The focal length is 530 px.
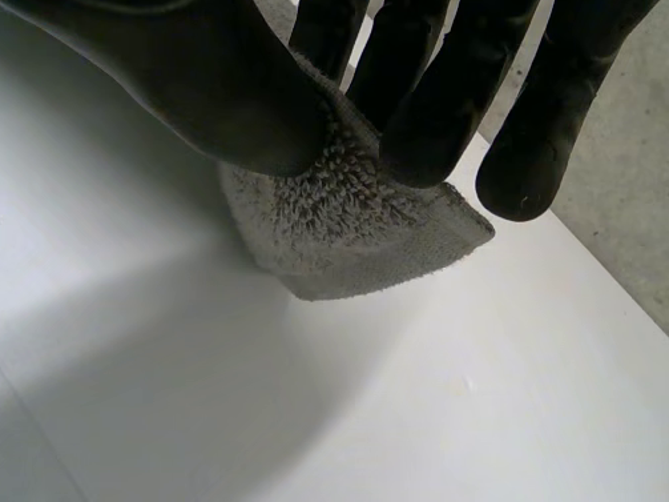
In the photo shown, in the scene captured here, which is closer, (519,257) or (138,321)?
(138,321)

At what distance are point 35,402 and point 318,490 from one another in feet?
0.320

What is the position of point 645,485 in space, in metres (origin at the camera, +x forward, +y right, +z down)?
(0.331, 0.197, 0.148)

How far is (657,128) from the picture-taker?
50.8cm

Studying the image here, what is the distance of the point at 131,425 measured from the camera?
16.7 cm

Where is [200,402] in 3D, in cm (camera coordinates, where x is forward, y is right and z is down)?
(18.5, -4.6, 5.2)

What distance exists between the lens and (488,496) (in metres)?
0.241

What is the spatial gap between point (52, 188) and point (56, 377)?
76 millimetres

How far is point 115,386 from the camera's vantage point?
0.561 feet

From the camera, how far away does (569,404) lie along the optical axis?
0.336m

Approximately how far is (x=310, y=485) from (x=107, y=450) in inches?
2.80

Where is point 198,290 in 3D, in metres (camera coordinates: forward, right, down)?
(0.213, -0.054, 0.016)

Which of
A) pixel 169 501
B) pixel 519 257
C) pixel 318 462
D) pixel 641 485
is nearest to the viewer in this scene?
pixel 169 501

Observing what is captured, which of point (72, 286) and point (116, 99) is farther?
point (116, 99)

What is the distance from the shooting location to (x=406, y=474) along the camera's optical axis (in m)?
0.220

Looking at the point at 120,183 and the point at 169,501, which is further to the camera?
the point at 120,183

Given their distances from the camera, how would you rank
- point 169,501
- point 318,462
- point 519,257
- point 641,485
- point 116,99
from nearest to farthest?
point 169,501 → point 318,462 → point 116,99 → point 641,485 → point 519,257

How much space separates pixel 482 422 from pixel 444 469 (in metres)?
0.046

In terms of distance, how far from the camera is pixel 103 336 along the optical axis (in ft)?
0.586

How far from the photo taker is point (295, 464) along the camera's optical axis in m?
0.192

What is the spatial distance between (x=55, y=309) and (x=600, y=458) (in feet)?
1.016

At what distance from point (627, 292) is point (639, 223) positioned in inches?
3.14

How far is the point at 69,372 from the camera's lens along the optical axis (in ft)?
0.542
